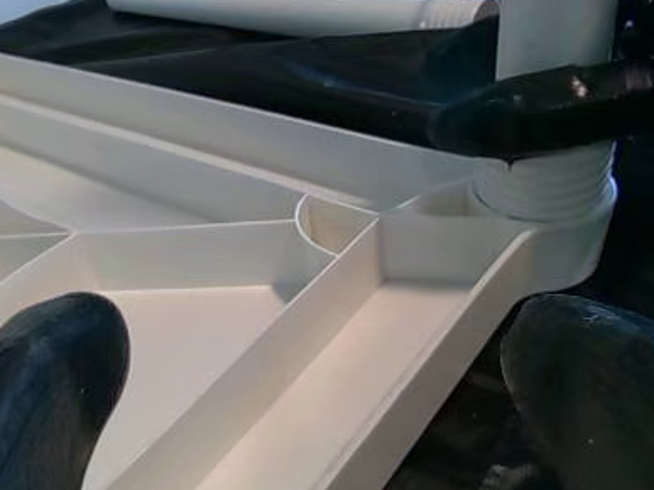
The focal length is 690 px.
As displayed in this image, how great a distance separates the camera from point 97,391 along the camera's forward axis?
8.7 centimetres

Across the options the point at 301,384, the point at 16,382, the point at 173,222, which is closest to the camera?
the point at 16,382

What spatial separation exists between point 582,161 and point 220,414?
0.456 ft

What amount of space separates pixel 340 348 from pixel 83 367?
141 millimetres

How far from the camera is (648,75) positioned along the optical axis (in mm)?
214

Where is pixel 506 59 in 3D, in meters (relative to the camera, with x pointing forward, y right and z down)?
(0.236, 0.059, -0.062)

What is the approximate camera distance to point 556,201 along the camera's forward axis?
0.761 feet

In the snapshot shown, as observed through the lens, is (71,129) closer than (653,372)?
No

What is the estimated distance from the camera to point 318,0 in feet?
1.44

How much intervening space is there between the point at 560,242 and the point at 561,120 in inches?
1.74

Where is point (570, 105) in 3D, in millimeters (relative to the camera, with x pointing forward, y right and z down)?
(211, 72, -41)

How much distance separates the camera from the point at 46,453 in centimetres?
7.0

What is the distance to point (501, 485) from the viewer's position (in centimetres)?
18.5

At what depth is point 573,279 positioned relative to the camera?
0.24 meters

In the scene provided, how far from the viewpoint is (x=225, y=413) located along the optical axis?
19.0cm

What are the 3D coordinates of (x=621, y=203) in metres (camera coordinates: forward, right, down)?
(0.273, 0.111, -0.016)

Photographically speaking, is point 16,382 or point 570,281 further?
point 570,281

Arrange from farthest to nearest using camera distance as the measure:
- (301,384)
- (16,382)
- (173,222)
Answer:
(173,222), (301,384), (16,382)

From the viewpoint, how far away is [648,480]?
0.07 meters

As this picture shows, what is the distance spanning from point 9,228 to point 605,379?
28.9cm

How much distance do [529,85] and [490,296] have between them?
6.5cm

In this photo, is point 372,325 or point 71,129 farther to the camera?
point 71,129

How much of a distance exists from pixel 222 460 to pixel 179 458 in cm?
1.5
